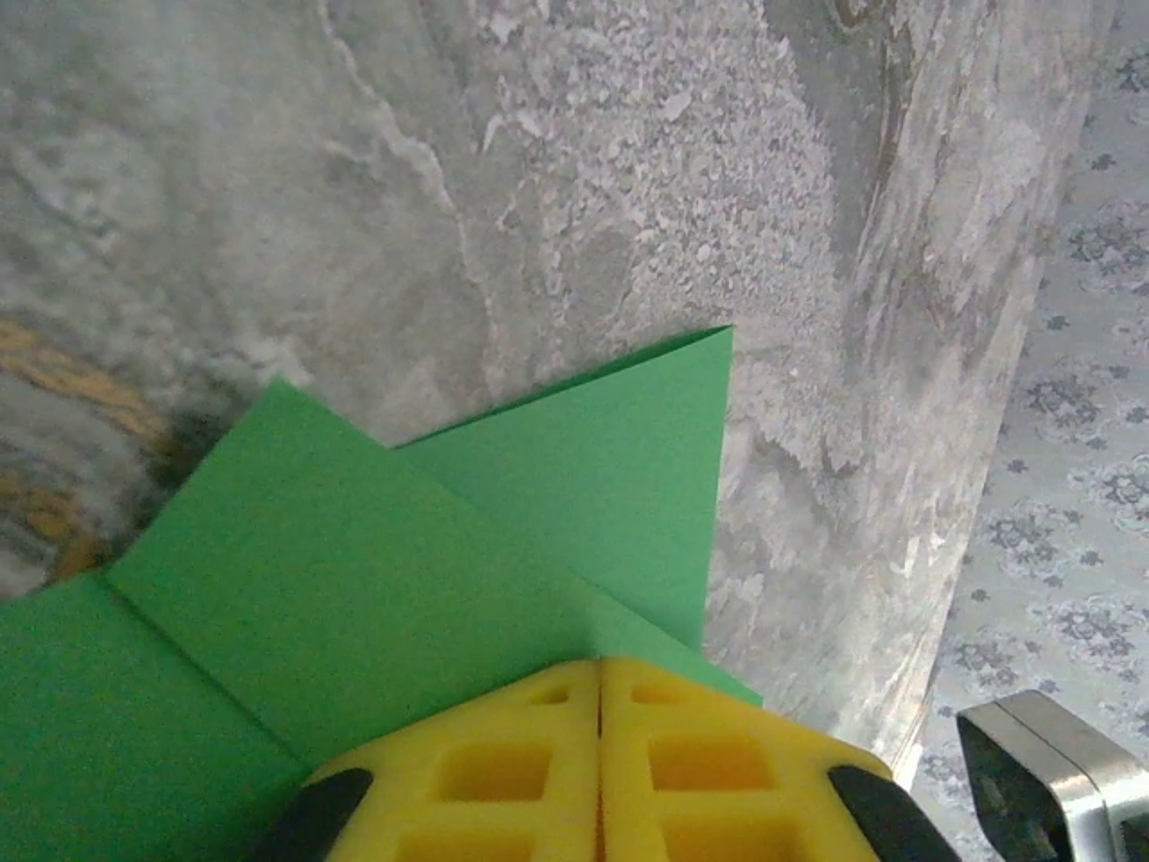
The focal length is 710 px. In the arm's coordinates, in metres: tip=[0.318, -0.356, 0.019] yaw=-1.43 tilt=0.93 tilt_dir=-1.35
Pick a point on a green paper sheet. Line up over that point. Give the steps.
Green paper sheet: at (320, 575)
Where the gripper would land: (561, 680)
Offset right in the image ≈ -0.033 m
Offset up in the image ≈ 0.034 m
Image right, in the arm's axes = (cos(yaw), sin(yaw)) = (cos(-1.43), sin(-1.43)) = (0.140, -0.990)
Image up, in the arm's axes = (-sin(yaw), cos(yaw)) = (0.990, 0.140)
Move = offset right × image right + offset up × image up = -0.033 × (0.140, -0.990) + 0.034 × (0.990, 0.140) = (0.029, 0.037) m
New position = tip + move = (0.318, -0.356) + (0.029, 0.037) = (0.347, -0.319) m
Length of the move = √(0.029² + 0.037²) = 0.047 m
Lined up before moving (within 0.02 m)? 0.047 ≥ 0.02, so no
